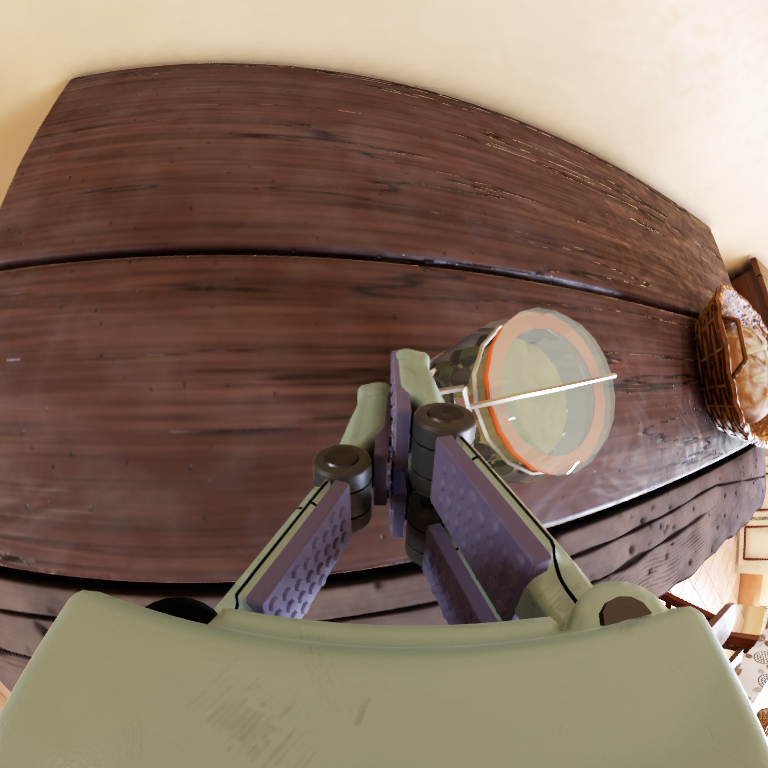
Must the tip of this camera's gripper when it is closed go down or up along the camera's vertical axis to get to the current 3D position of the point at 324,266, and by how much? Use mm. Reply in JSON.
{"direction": "up", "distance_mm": 113}

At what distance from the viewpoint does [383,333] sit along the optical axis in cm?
31.0

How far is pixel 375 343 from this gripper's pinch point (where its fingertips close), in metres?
0.183

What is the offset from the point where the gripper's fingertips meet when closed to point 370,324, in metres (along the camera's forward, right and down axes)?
(0.179, -0.014, -0.063)

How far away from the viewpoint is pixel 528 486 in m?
0.325

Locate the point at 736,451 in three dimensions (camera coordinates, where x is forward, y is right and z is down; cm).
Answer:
(53.5, 72.7, 13.9)

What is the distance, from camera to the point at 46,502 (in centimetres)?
19.6

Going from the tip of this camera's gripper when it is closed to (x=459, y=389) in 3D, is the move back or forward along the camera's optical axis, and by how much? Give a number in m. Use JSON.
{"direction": "forward", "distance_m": 0.036}

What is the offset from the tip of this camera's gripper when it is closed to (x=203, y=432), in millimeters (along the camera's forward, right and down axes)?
(120, -132, 21)

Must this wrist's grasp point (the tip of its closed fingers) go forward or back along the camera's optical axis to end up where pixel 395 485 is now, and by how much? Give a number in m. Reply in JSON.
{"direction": "back", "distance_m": 0.025}

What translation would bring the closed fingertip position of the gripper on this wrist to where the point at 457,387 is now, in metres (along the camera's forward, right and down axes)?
(0.036, 0.030, -0.012)

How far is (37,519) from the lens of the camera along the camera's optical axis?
0.190 m

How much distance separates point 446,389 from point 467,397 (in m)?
0.010

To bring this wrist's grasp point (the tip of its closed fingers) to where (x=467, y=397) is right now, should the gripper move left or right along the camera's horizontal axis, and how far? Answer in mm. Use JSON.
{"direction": "right", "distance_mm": 34}

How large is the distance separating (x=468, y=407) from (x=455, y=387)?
1.1cm

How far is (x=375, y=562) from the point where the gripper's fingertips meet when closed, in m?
0.187

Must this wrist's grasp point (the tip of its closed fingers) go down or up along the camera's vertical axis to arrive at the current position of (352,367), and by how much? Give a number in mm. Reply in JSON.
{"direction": "up", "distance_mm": 27}

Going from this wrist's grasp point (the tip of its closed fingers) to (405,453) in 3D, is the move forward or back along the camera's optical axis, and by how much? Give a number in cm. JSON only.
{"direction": "back", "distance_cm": 3.4}

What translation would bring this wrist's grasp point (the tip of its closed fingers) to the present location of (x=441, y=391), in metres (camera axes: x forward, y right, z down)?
(0.034, 0.022, -0.011)
